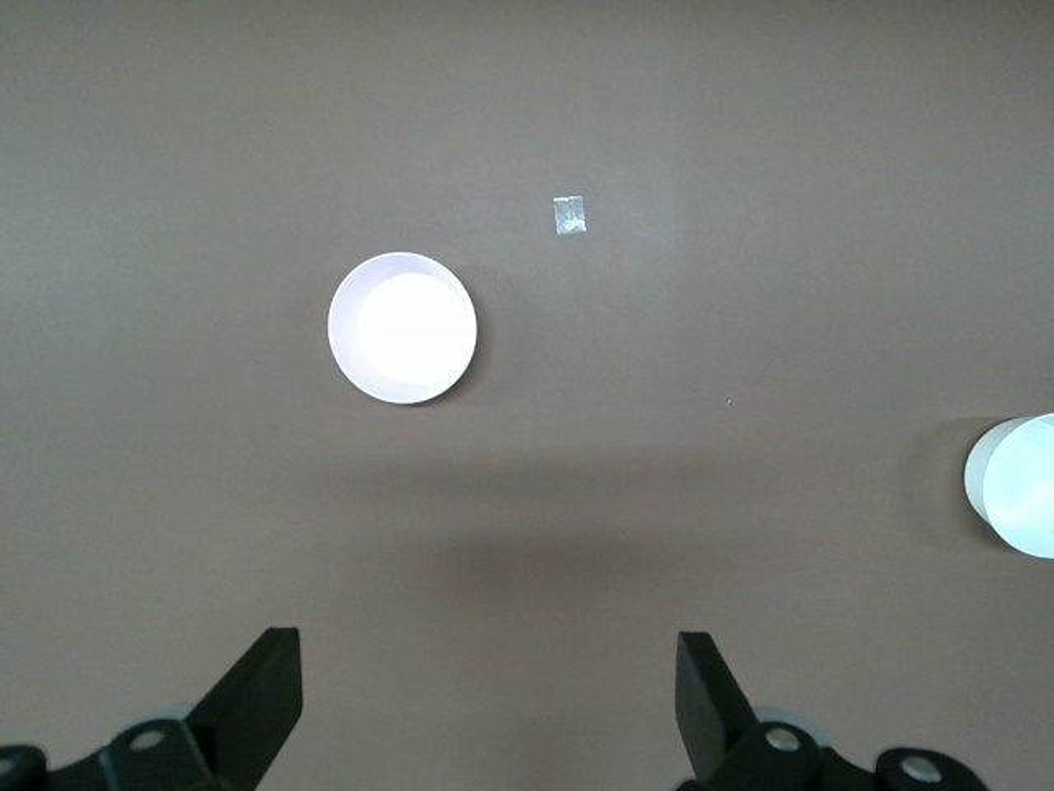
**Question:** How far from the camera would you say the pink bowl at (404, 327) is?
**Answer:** about 21.6 inches

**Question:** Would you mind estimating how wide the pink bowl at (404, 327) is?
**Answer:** about 4.9 inches

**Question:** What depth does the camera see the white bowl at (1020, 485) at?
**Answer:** about 20.9 inches

